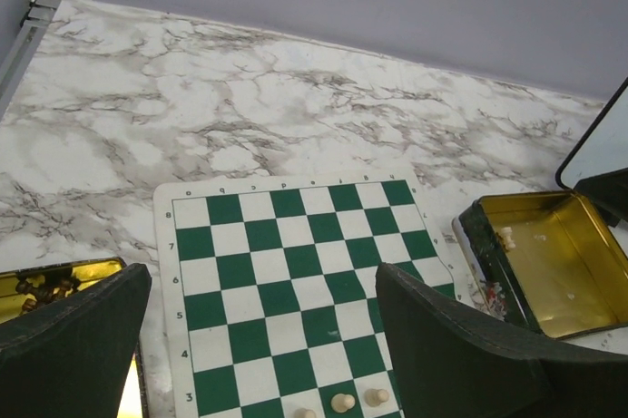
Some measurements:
> How much further along its pointing direction must the tool tip go to reach the level of the board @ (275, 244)?
Around 17.8 centimeters
